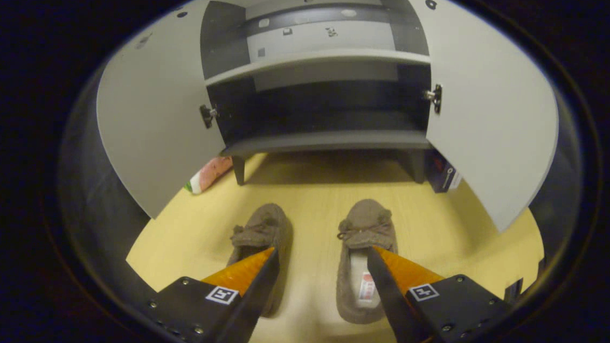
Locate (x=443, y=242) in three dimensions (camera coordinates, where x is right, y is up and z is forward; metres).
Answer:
(0.247, -0.143, 0.209)

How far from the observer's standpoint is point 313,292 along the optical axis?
0.654 feet

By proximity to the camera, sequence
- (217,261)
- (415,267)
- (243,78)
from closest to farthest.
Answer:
(415,267)
(217,261)
(243,78)

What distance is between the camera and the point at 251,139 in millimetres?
420

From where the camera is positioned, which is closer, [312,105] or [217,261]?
[217,261]

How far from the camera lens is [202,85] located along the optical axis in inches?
11.18

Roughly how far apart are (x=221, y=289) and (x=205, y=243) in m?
0.311

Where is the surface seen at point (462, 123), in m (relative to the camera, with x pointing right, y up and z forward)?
(0.227, 0.087, 0.165)

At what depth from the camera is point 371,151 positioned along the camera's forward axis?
51.3cm

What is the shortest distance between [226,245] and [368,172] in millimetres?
390

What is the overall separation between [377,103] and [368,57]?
1.177ft

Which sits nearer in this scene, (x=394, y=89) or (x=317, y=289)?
(x=317, y=289)

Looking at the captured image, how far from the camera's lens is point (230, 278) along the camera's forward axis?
0.085 meters

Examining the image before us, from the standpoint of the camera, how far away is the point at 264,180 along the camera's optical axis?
0.472 meters

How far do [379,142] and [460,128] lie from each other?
16.5 cm

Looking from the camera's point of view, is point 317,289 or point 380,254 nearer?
point 380,254

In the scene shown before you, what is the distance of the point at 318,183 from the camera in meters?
0.422

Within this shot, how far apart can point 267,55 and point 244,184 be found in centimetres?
50.0

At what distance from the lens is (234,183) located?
48.1 cm

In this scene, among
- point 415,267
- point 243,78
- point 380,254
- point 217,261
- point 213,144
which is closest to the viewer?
point 415,267

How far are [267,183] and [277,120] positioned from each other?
243 millimetres

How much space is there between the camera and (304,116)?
53.8 cm

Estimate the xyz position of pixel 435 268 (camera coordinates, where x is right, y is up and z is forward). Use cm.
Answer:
(20.8, -17.7, 17.5)
